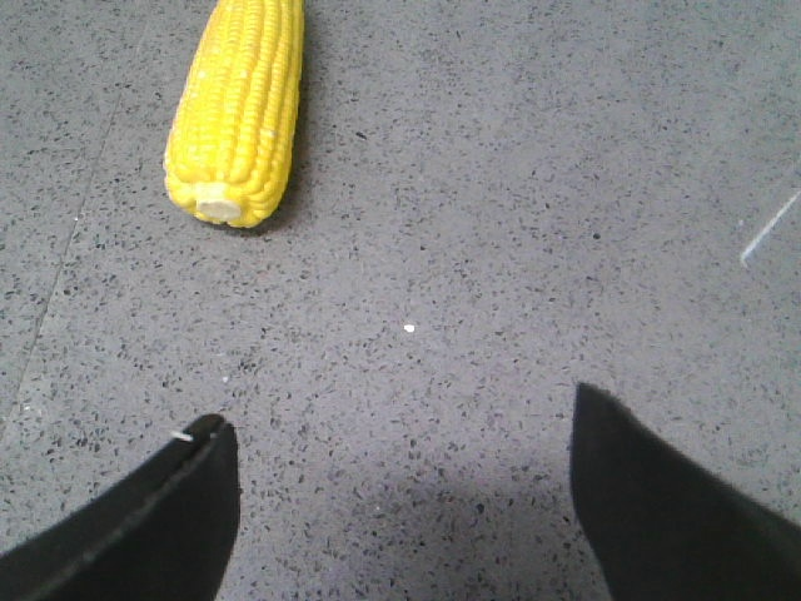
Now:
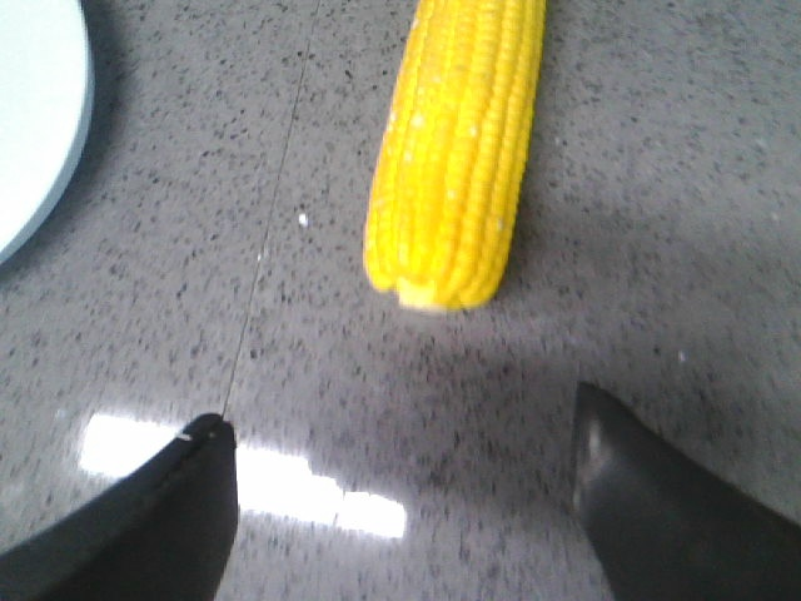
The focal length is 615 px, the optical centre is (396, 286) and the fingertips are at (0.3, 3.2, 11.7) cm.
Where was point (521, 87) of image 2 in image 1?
[283, 59]
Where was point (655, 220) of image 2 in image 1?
[408, 167]
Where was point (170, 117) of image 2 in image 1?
[0, 130]
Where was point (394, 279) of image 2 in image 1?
[190, 185]
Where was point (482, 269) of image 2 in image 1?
[259, 163]
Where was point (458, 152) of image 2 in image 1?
[233, 87]
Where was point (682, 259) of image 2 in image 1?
[432, 188]
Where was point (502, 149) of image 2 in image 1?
[270, 91]
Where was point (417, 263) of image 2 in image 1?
[204, 157]
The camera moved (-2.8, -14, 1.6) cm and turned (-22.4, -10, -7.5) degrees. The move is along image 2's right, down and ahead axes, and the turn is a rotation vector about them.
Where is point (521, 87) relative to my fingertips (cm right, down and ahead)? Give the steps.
Match in image 1: (283, 59)
Lens distortion: small
Without the rotation = (283, 59) rotated by (22.4, 10, 7.5) degrees = (434, -284)
Parallax in y = -284 - 87 = -371 px
Pixels from centre = -284 - 286 = -570 px
Depth = (focal length * move down - pixels from centre * move ahead) / parallax = (615 * (-14) - (-570) * 1.6) / (-371) = (-8610 - (-912)) / (-371) = -7698 / (-371) = 20.7 cm
Right of the camera = (x - centre x) * depth / focal length = (521 - 396) * 20.7 / 615 = 4.2 cm
Down from the camera = (y - centre y) * depth / focal length = (87 - 286) * 20.7 / 615 = -6.7 cm
Offset = (right, down, depth) - fingertips = (4.2, -6.7, 20.7) - (0.3, 3.2, 11.7) = (3.9, -9.9, 9.0) cm
Is that point where the fingertips would close? no
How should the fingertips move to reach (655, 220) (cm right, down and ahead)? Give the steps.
Match in image 1: (408, 167)
Lens distortion: small
Without the rotation = (408, 167) rotated by (22.4, 10, 7.5) degrees = (567, -114)
Parallax in y = -114 - 220 = -334 px
Pixels from centre = -114 - 286 = -400 px
Depth = (focal length * move down - pixels from centre * move ahead) / parallax = (615 * (-14) - (-400) * 1.6) / (-334) = (-8610 - (-640)) / (-334) = -7970 / (-334) = 23.9 cm
Right of the camera = (x - centre x) * depth / focal length = (655 - 396) * 23.9 / 615 = 10.1 cm
Down from the camera = (y - centre y) * depth / focal length = (220 - 286) * 23.9 / 615 = -2.6 cm
Offset = (right, down, depth) - fingertips = (10.1, -2.6, 23.9) - (0.3, 3.2, 11.7) = (9.8, -5.8, 12.2) cm
Is that point where the fingertips would close? no
